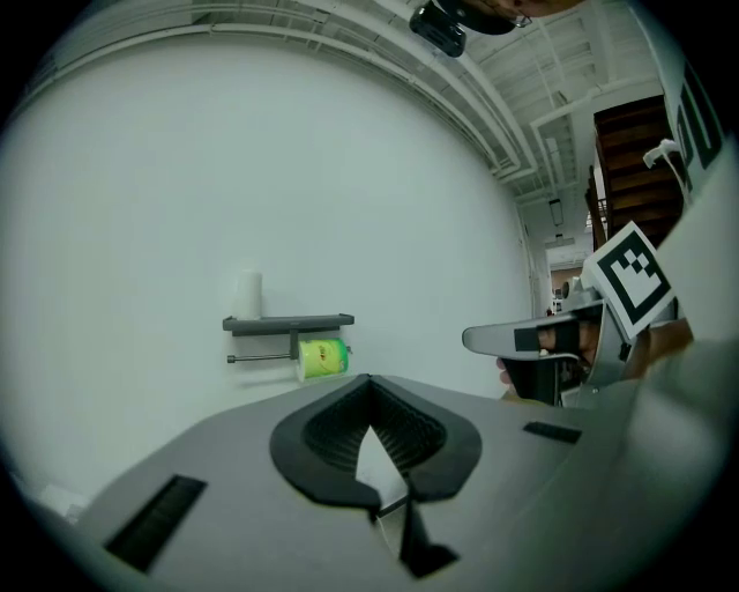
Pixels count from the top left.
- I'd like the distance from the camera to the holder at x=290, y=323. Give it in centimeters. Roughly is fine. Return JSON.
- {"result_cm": 35}
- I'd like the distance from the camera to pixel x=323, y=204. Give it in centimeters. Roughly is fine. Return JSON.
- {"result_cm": 49}
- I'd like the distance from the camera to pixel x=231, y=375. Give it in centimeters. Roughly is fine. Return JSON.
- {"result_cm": 35}
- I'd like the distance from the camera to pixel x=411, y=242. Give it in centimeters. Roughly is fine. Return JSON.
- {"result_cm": 67}
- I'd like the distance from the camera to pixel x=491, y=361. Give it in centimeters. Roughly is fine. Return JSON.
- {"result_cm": 104}
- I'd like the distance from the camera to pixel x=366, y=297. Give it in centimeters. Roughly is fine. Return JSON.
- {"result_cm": 55}
